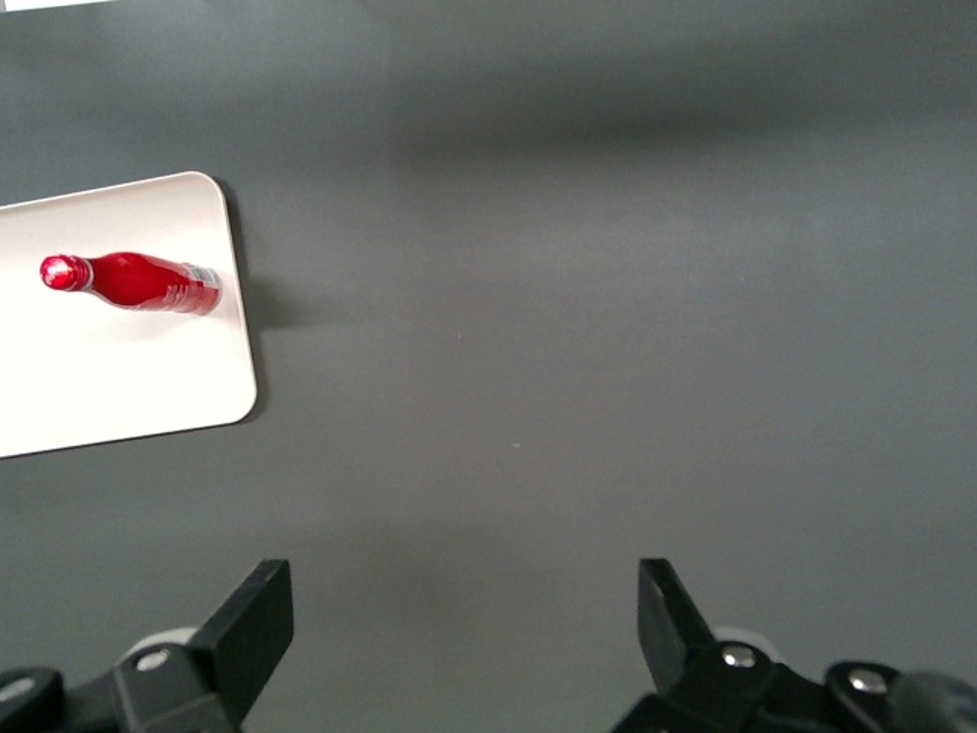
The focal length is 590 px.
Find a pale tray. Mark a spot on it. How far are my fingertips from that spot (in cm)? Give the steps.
Where the fingertips would meet: pixel (458, 569), depth ≈ 15.5 cm
Pale tray: pixel (93, 373), depth ≈ 63.8 cm
Forward = object depth − fingertip depth = 63.8 − 15.5 = 48.3 cm
Right of the fingertips ≈ -43.0 cm
Down from the fingertips ≈ -4.7 cm
Distance = √(forward² + right² + down²) = √(48.3² + (-43.0)² + (-4.7)²) = 64.8 cm
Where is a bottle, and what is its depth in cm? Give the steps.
Location: (133, 281)
Edge pixels: (125, 307), (135, 254)
Size in the image = √((135 − 125)² + (307 − 254)²) = 54 px
Actual size ≈ 4.7 cm
Distance from the camera = focal length × actual size / size in the image = 590 × 4.7 / 54 = 51.4 cm
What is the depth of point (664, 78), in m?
0.586
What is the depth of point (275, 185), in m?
0.616
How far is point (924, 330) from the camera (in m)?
0.580
